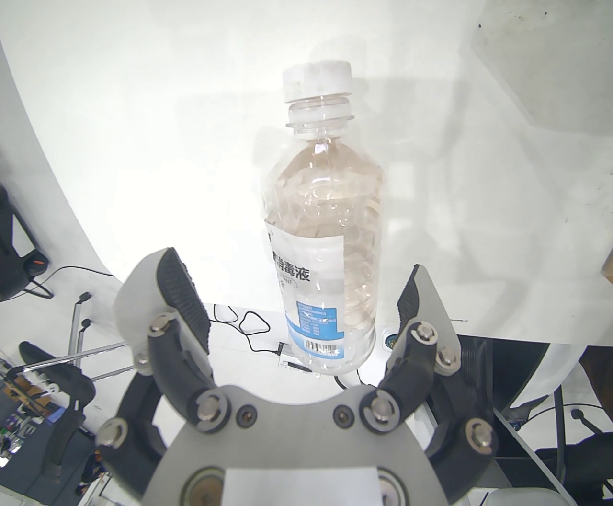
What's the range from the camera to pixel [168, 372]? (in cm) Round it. Maybe 7 cm.
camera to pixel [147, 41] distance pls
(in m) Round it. 0.13 m.
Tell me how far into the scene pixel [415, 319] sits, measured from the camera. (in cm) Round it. That's 9 cm.
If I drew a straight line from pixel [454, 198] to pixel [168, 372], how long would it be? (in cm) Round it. About 17 cm.
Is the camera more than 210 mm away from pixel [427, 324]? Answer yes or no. No.
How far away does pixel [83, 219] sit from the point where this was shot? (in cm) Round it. About 22 cm.
